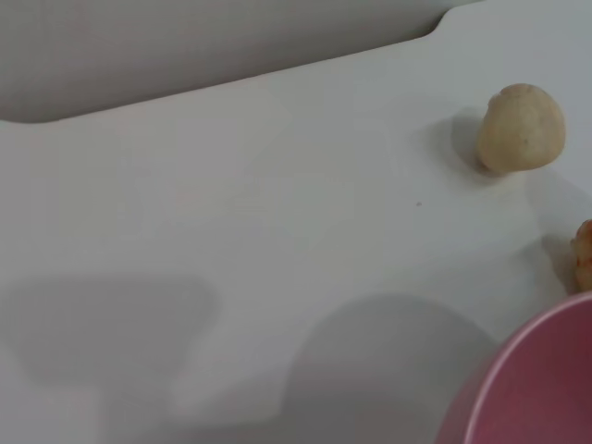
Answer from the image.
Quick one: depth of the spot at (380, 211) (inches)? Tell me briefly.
Seen from the camera, the spot at (380, 211) lies at a depth of 14.5 in.
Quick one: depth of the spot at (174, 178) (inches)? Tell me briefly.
Seen from the camera, the spot at (174, 178) lies at a depth of 13.5 in.
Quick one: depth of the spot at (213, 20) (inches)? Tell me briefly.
Seen from the camera, the spot at (213, 20) lies at a depth of 14.7 in.
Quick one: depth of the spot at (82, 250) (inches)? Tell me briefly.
Seen from the camera, the spot at (82, 250) lies at a depth of 12.1 in.
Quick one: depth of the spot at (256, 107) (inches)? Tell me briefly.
Seen from the camera, the spot at (256, 107) lies at a depth of 15.3 in.
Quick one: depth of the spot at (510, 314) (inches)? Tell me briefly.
Seen from the camera, the spot at (510, 314) lies at a depth of 13.8 in.
